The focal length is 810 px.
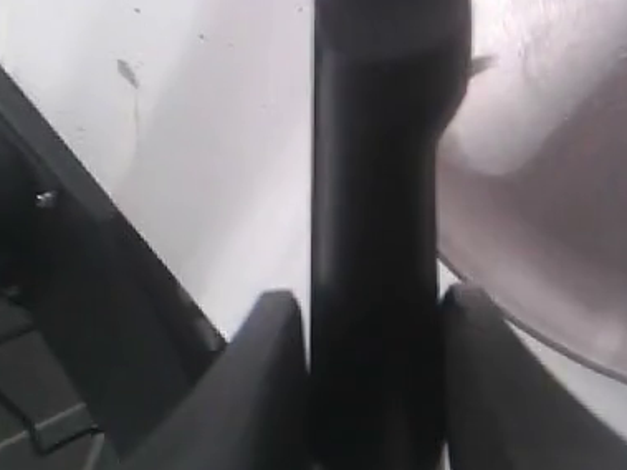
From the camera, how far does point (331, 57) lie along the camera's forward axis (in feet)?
0.337

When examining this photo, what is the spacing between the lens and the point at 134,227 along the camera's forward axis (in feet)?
1.409

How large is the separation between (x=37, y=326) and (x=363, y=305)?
0.427 m

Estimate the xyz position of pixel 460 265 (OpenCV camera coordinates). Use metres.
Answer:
(0.053, 0.011, 0.292)

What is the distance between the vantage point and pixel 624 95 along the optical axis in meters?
0.248

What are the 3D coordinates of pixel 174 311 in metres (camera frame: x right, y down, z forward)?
(-0.071, 0.039, 0.428)

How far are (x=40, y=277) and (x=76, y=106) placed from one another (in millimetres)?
101

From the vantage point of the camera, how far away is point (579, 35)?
0.826 ft

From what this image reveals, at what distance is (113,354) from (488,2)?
305 millimetres

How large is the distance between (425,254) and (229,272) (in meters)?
0.288

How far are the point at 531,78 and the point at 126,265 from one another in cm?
25.0

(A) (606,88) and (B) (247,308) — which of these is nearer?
(A) (606,88)

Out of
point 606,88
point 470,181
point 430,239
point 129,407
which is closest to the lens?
point 430,239

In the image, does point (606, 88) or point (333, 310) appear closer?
point (333, 310)

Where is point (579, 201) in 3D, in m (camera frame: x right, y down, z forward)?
(0.087, -0.011, 0.265)

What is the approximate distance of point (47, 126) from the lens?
1.520ft

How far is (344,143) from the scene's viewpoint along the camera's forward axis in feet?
0.342

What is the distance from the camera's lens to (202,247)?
398 mm

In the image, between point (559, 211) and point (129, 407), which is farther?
point (129, 407)

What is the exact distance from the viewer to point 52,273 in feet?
1.527

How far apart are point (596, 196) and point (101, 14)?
0.862 feet

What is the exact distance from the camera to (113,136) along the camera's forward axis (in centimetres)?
42.3

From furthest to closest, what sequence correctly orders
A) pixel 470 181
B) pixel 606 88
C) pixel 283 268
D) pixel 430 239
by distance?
pixel 283 268
pixel 470 181
pixel 606 88
pixel 430 239
